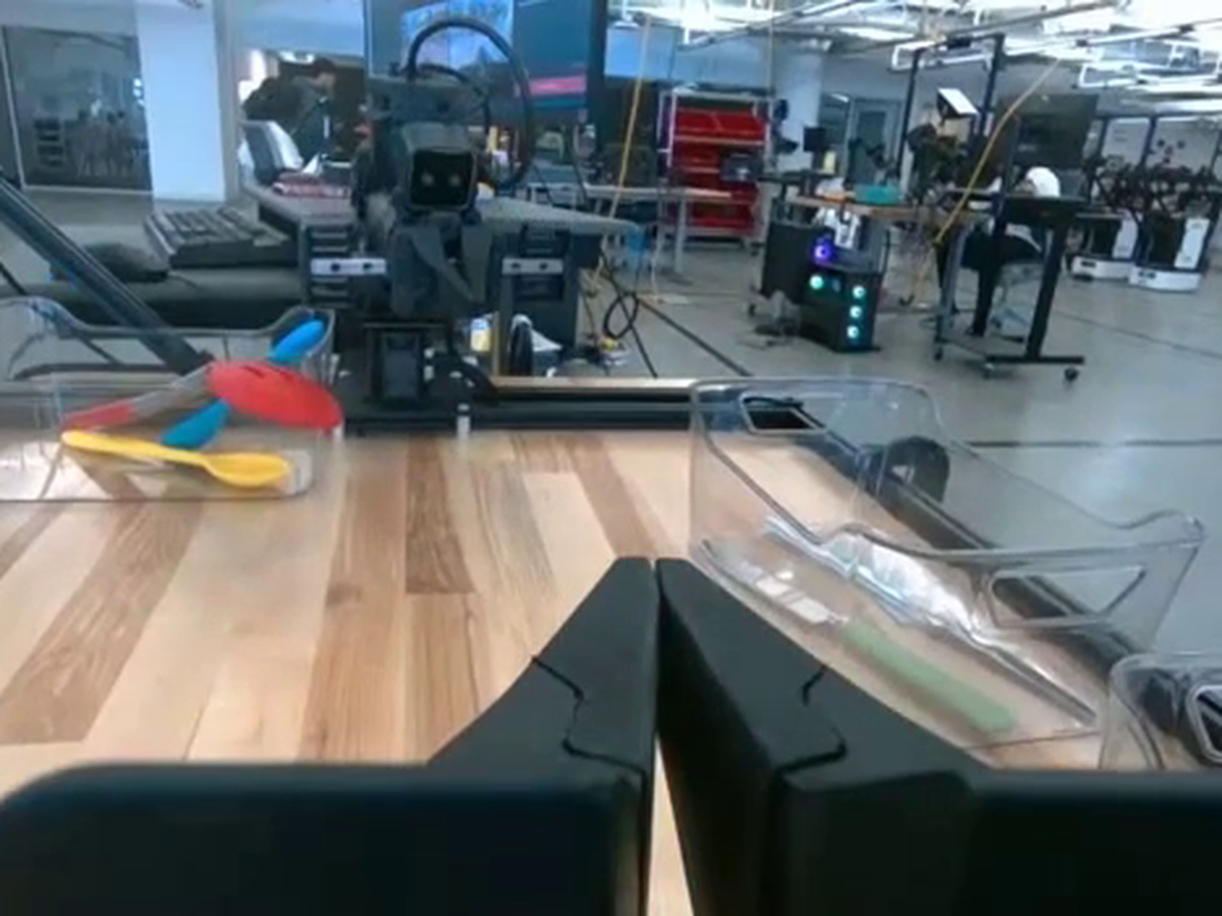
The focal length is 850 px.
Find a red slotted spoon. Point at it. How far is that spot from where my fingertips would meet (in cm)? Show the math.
Where the fingertips would meet: pixel (656, 590), depth ≈ 10.9 cm
Red slotted spoon: pixel (268, 391), depth ≈ 48.7 cm
Forward = object depth - fingertip depth = 48.7 - 10.9 = 37.8 cm
Right of the fingertips ≈ -18.6 cm
Down from the fingertips ≈ -5.0 cm
Total distance = sqrt(forward^2 + right^2 + down^2) = sqrt(37.8^2 + (-18.6)^2 + (-5.0)^2) = 42.4 cm
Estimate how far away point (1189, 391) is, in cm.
450.2
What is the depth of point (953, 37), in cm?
474.6
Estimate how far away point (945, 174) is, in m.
4.553
